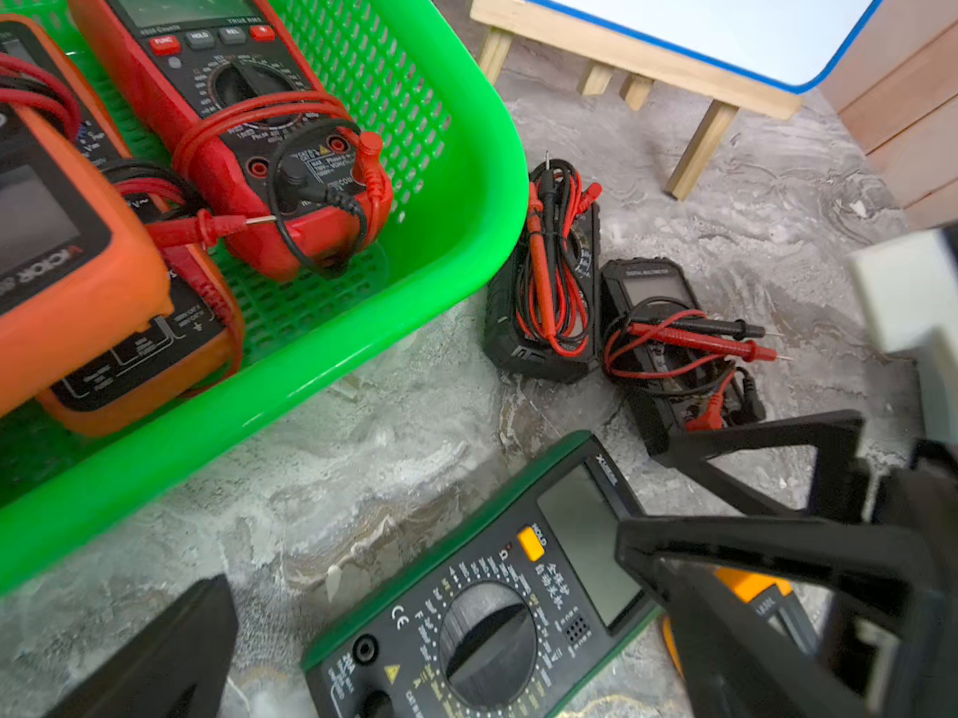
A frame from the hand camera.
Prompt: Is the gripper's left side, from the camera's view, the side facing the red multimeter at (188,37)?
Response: Yes.

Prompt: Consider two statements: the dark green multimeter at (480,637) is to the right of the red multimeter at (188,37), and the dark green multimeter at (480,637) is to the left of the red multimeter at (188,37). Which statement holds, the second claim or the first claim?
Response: The first claim.

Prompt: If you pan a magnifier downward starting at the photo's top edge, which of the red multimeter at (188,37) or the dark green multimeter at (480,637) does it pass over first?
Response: The red multimeter.

